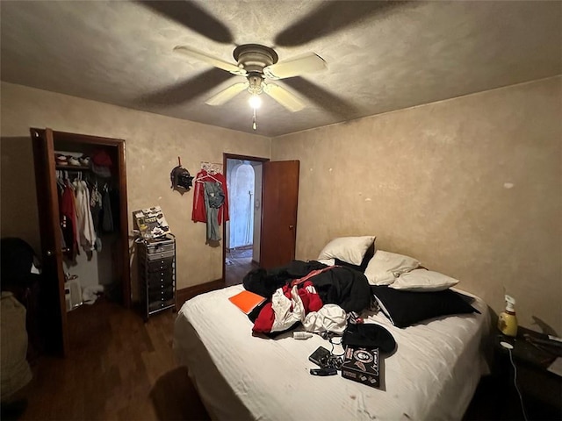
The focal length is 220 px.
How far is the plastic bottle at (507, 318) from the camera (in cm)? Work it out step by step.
Endpoints: (507, 294), (507, 336)
Physical size ≈ 30.5 cm
Size in pixels = 336 − 294 = 42 px
Distance from the camera = focal length × physical size / size in pixels = 220 × 30.5 / 42 = 159.8 cm
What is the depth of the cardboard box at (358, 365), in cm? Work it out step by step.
Endpoints: (361, 347), (361, 383)
Physical size ≈ 17.9 cm
Size in pixels = 383 − 347 = 36 px
Distance from the camera = focal length × physical size / size in pixels = 220 × 17.9 / 36 = 109.4 cm
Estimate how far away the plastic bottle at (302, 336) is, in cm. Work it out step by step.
Endpoints: (292, 335), (312, 335)
Physical size ≈ 12.2 cm
Size in pixels = 312 − 292 = 20 px
Distance from the camera = focal length × physical size / size in pixels = 220 × 12.2 / 20 = 134.2 cm
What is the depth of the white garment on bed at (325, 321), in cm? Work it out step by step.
Endpoints: (302, 320), (347, 323)
Physical size ≈ 28.2 cm
Size in pixels = √((347 − 302)² + (323 − 320)²) = 45 px
Distance from the camera = focal length × physical size / size in pixels = 220 × 28.2 / 45 = 137.9 cm
